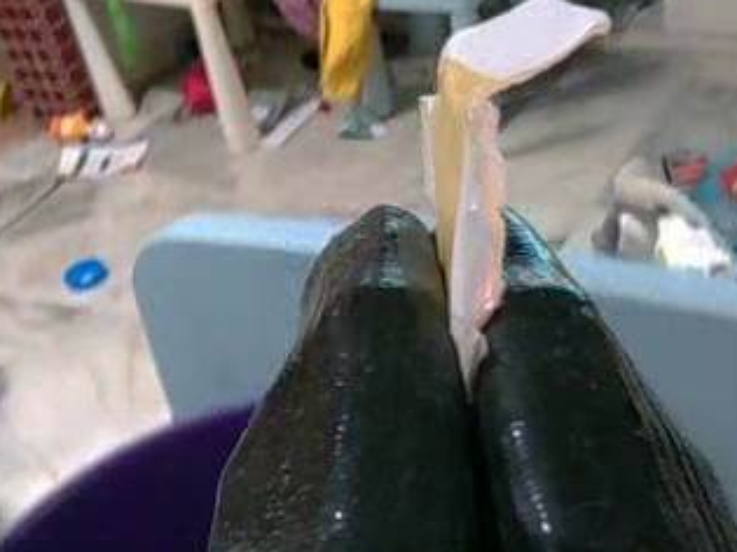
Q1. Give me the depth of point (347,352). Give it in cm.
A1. About 7 centimetres

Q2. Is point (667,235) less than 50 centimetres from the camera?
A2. Nope

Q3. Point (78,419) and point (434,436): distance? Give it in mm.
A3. About 1350 millimetres

